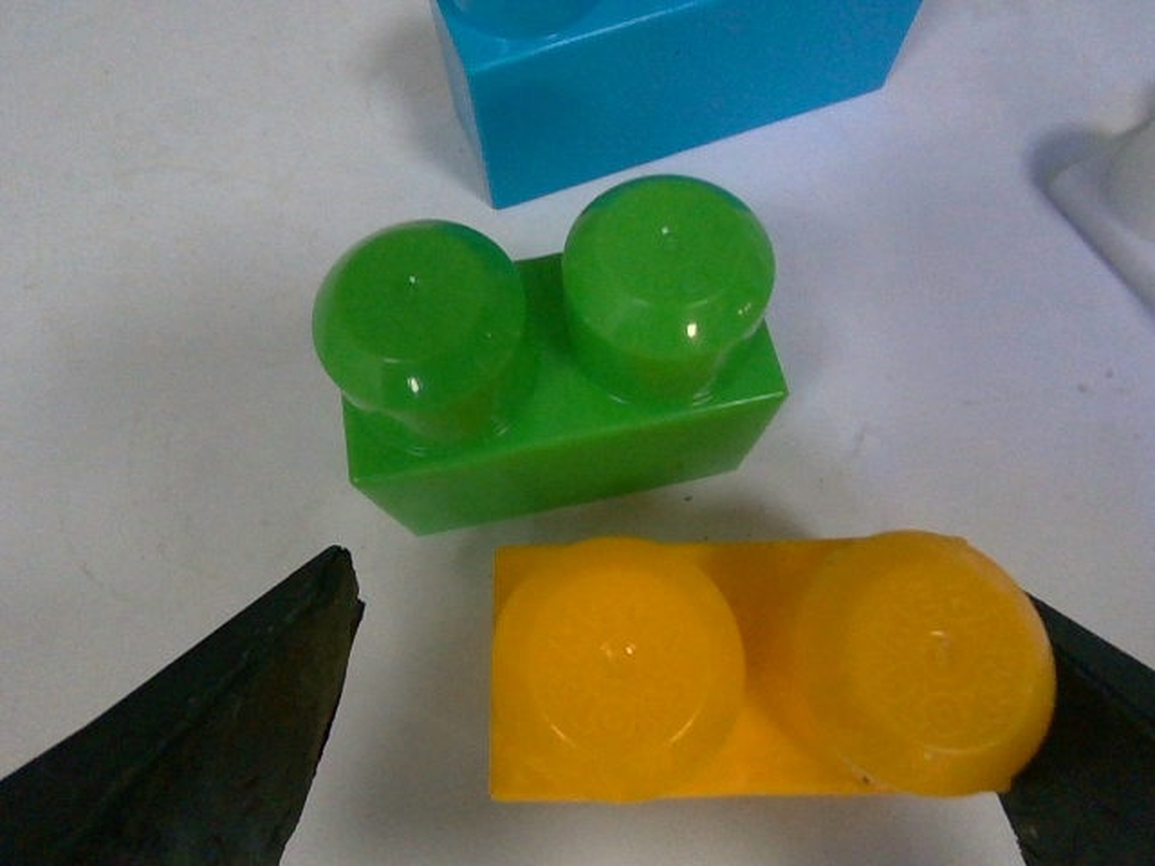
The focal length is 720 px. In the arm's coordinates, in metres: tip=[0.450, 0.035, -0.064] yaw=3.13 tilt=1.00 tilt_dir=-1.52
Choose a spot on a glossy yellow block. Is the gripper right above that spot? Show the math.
Glossy yellow block: pixel (767, 670)
Spot straight below the gripper: (638, 594)
Gap right in the image ≈ 0.015 m
Gap up in the image ≈ -0.013 m
Image right, in the arm's axes = (cos(yaw), sin(yaw)) = (cos(3.13), sin(3.13)) = (-1.000, 0.012)
Image up, in the arm's axes = (-sin(yaw), cos(yaw)) = (-0.012, -1.000)
Move = gap right · image right + gap up · image up = 0.015 · (-1.000, 0.012) + (-0.013) · (-0.012, -1.000) = (-0.015, 0.013) m
Target = tip + move = (0.450, 0.035) + (-0.015, 0.013) = (0.435, 0.048) m
Length of the move = √((-0.015)² + 0.013²) = 0.01985 m
Lined up (within 0.02 m)? 0.01985 < 0.02, so yes
